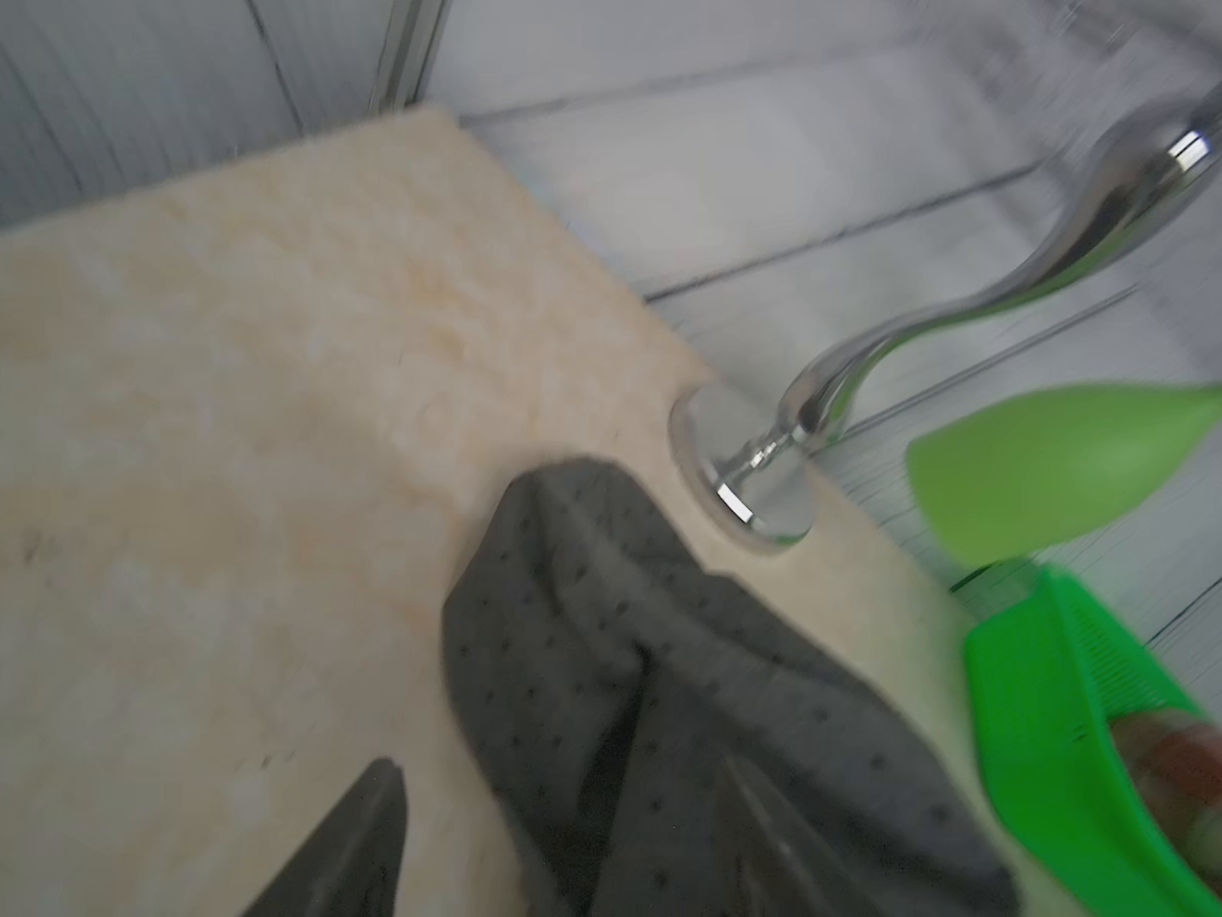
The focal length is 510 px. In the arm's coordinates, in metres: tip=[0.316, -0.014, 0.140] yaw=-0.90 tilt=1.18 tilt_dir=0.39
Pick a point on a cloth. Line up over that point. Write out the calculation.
Cloth: at (550, 673)
Spot straight below the gripper: (339, 817)
Error right in the picture ≈ 0.075 m
Error up in the picture ≈ 0.053 m
Picture right, in the arm's axes = (cos(yaw), sin(yaw)) = (cos(-0.90), sin(-0.90)) = (0.622, -0.783)
Picture up, in the arm's axes = (-sin(yaw), cos(yaw)) = (0.783, 0.622)
Move = error right × picture right + error up × picture up = 0.075 × (0.622, -0.783) + 0.053 × (0.783, 0.622) = (0.088, -0.026) m
Goal = tip + move = (0.316, -0.014) + (0.088, -0.026) = (0.404, -0.040) m
Distance to move = √(0.088² + (-0.026)²) = 0.092 m
Lined up before moving (within 0.02 m)? 0.092 ≥ 0.02, so no
